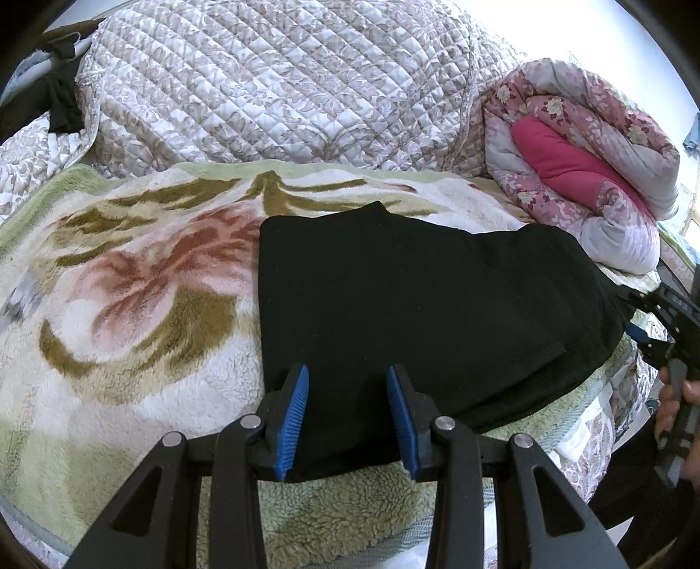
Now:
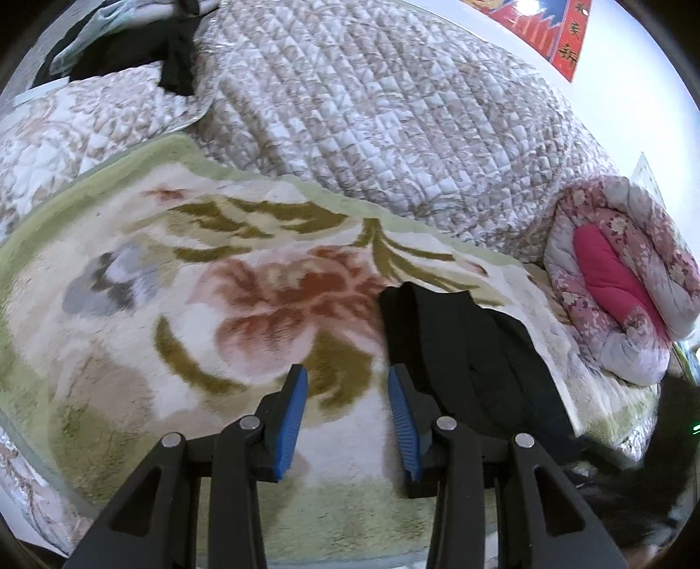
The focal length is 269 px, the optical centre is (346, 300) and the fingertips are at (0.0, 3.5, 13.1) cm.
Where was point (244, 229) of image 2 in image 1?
[125, 222]
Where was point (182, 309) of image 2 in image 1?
[61, 308]
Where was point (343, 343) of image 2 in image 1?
[198, 291]
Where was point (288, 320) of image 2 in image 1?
[155, 288]
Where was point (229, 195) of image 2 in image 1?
[111, 198]
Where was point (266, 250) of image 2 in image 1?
[148, 234]
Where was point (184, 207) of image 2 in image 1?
[69, 222]
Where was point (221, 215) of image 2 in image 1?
[103, 217]
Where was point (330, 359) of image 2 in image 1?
[183, 312]
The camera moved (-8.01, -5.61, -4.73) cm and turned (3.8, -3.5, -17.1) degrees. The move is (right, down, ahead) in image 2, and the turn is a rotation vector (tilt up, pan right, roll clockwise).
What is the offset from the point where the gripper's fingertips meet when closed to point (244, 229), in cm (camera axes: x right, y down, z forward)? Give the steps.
Match in image 1: (125, 222)
Lens distortion: too large to triangulate
Depth by eye ≈ 27.7 cm
Right of the camera ≈ -11.3 cm
Down from the camera ≈ -7.9 cm
Offset = (right, down, depth) - fingertips = (-11.3, -7.9, 27.7) - (0.0, 3.5, 13.1) = (-11.3, -11.4, 14.6) cm
Between the fingers? no
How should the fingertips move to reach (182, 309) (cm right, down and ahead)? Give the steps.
Match in image 1: (61, 308)
Lens distortion: too large to triangulate
Depth by eye ≈ 17.9 cm
Right of the camera ≈ -12.6 cm
Down from the camera ≈ 0.7 cm
Offset = (right, down, depth) - fingertips = (-12.6, 0.7, 17.9) - (0.0, 3.5, 13.1) = (-12.6, -2.8, 4.8) cm
Between the fingers? no
